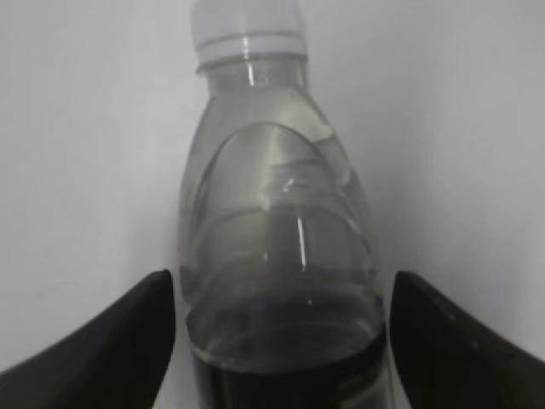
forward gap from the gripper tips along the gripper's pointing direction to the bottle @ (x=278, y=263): 1 in
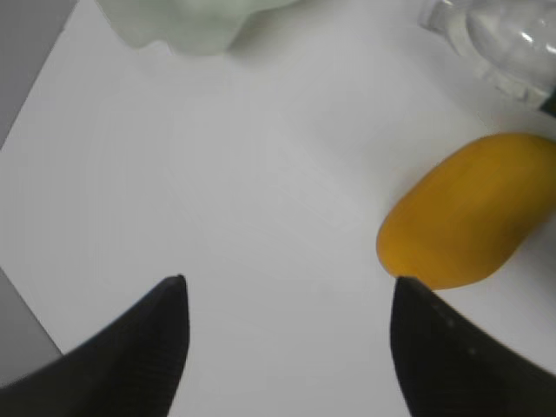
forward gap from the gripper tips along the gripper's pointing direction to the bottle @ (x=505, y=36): 7 in
